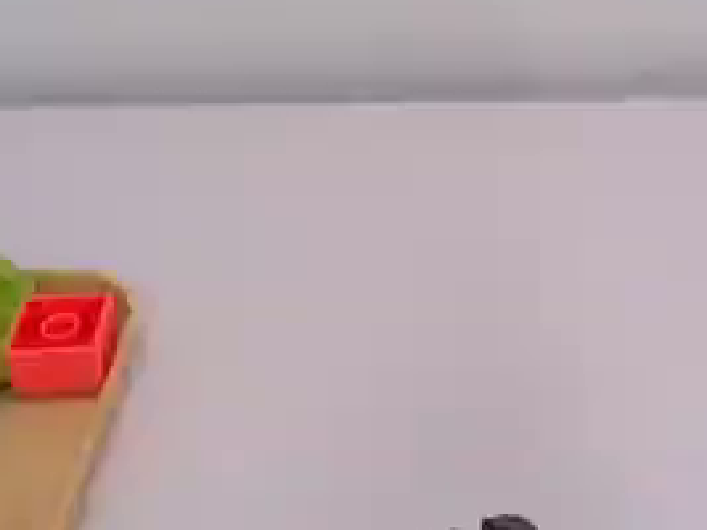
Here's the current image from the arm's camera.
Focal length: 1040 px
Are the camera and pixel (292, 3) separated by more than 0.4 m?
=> Yes
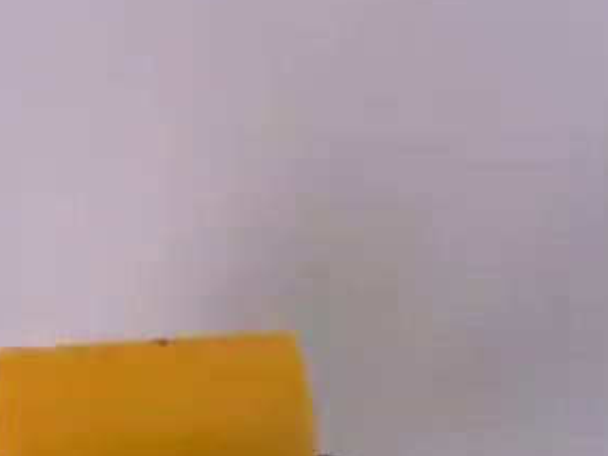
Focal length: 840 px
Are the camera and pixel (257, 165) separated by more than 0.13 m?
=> Yes
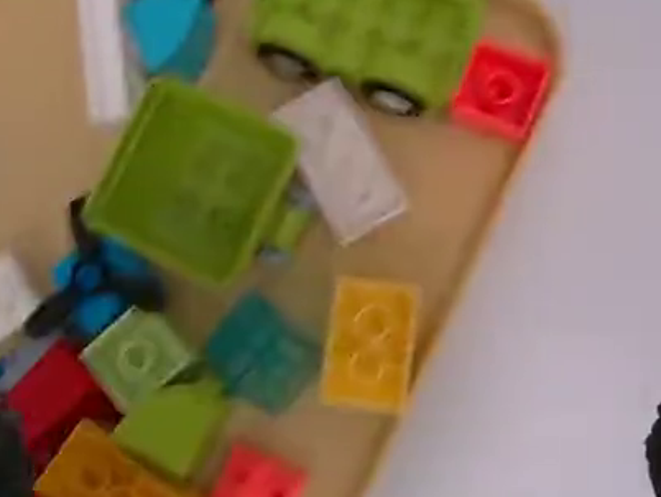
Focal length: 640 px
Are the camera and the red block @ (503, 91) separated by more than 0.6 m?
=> No
